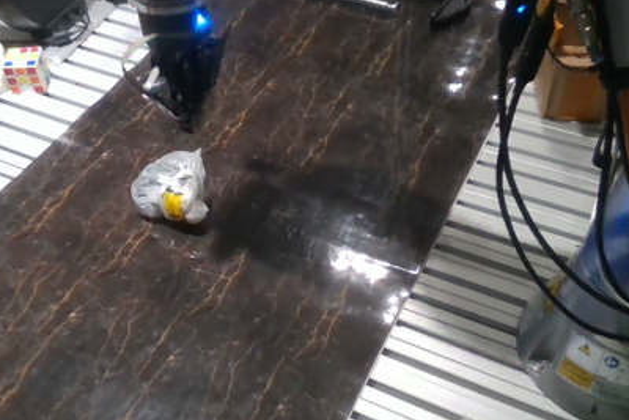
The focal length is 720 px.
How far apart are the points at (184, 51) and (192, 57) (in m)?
0.044
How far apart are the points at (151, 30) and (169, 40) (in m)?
0.021
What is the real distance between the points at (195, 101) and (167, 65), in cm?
8.5
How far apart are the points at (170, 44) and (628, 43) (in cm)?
45.7
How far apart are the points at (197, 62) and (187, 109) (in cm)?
5.8
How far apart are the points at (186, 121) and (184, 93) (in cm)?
4.6
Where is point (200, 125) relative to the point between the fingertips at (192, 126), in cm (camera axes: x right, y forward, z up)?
1.0, -0.3, 0.1
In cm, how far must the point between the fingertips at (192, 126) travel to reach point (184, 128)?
2.1
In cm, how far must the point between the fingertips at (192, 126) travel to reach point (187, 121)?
2.4
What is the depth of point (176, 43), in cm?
76.1
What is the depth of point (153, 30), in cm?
75.7
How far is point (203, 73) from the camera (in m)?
0.833
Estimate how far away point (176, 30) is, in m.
0.750
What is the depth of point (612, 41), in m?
0.499
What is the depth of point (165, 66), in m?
0.783
